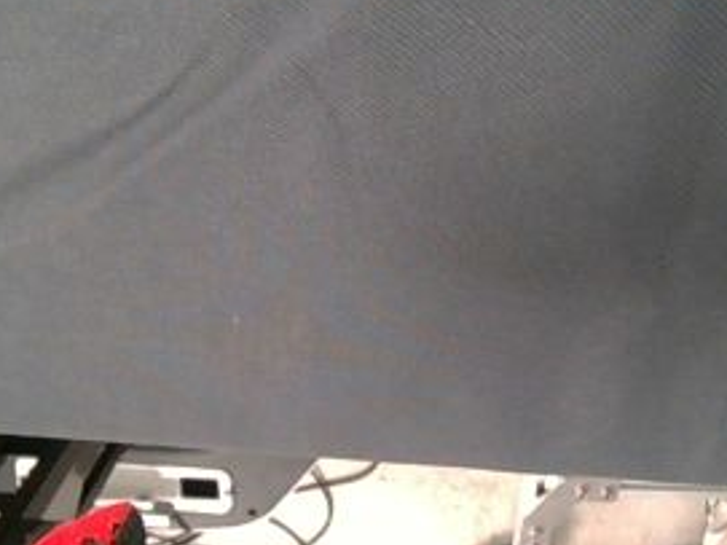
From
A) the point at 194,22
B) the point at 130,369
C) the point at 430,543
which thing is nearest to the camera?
the point at 194,22

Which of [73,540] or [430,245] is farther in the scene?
[430,245]

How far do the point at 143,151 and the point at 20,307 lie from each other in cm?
4.8

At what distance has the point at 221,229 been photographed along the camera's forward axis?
0.206 m

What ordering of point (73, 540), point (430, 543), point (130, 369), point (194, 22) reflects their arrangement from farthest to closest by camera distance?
point (430, 543), point (130, 369), point (194, 22), point (73, 540)

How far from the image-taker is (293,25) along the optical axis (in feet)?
0.597

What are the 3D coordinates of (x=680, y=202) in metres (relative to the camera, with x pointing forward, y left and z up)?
(0.195, -0.060, 0.013)

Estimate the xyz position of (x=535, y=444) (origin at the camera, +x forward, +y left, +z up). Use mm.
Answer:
(229, -38, -38)

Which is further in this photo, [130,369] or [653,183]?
[130,369]

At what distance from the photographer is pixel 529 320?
0.212m

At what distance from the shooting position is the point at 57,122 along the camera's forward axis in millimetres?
195

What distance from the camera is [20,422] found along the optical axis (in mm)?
237

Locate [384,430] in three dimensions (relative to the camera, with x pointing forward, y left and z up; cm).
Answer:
(23.1, -0.5, -3.5)

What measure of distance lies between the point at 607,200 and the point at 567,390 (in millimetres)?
46

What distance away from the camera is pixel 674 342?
0.696 feet

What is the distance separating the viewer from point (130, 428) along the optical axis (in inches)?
9.27

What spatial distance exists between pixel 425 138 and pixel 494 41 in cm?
2.2

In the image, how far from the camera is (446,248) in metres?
0.204

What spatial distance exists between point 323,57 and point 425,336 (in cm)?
6.3

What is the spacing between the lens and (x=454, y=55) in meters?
0.183

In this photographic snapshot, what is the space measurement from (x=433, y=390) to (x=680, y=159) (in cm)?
7.1

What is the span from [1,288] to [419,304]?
8.7cm

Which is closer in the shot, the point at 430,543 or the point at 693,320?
the point at 693,320
